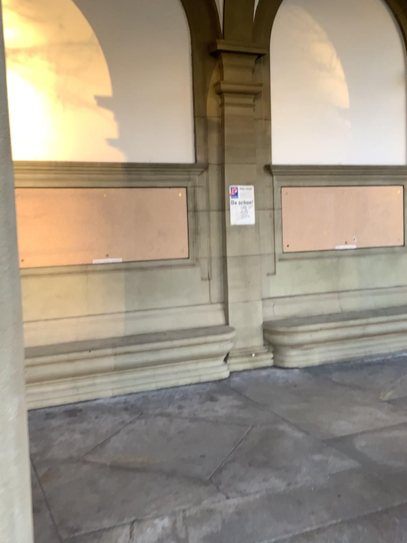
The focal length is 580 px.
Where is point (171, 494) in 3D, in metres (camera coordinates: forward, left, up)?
(3.54, 0.19, -1.33)

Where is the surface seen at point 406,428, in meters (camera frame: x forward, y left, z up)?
(4.45, -1.53, -1.18)

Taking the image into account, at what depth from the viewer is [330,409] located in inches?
197

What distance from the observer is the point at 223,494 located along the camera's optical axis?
353 centimetres

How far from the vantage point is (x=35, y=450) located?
4203 millimetres

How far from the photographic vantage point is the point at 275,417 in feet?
15.9

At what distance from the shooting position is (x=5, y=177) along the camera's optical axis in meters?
1.36

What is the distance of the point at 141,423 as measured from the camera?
4804 mm

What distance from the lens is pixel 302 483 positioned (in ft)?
11.9

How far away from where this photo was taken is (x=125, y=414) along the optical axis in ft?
16.5

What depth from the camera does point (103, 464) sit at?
13.1 feet
